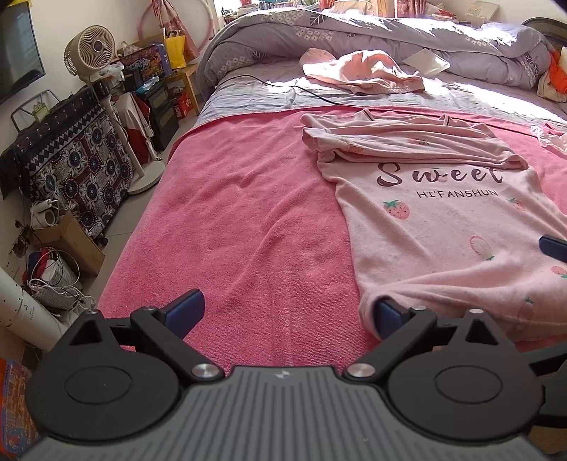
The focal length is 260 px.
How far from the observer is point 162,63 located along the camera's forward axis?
4.851ft

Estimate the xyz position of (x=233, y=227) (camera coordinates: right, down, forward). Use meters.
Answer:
(-0.055, -0.003, 0.282)

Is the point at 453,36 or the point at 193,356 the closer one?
the point at 193,356

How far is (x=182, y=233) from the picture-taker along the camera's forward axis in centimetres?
27.5

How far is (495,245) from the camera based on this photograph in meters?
0.222

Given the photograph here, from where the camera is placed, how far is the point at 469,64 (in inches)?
29.00

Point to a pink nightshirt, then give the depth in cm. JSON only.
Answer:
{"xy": [442, 227], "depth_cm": 25.1}

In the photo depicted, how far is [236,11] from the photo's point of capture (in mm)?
2043

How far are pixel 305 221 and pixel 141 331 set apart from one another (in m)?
0.220

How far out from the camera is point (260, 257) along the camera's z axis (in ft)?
0.814

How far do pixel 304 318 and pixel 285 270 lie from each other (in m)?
0.049

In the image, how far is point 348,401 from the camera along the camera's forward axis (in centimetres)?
4.9

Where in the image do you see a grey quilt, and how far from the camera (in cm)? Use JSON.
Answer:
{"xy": [372, 32], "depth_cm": 76.7}

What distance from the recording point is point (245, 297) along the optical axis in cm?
22.1

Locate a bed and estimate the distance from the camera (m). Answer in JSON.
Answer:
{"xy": [247, 220], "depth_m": 0.290}

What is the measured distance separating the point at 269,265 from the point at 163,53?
1.995 metres

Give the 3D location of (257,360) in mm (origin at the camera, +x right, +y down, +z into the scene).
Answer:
(-21, 98, 182)

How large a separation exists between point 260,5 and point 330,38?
213.4 cm

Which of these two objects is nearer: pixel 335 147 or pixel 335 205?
pixel 335 205
